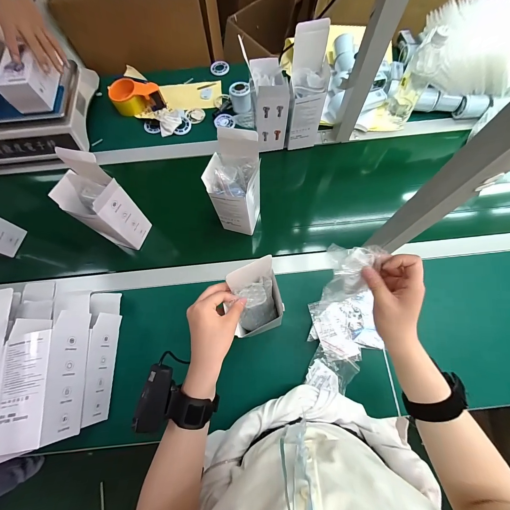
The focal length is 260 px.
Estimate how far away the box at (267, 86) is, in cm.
60.0
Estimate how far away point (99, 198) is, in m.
0.47
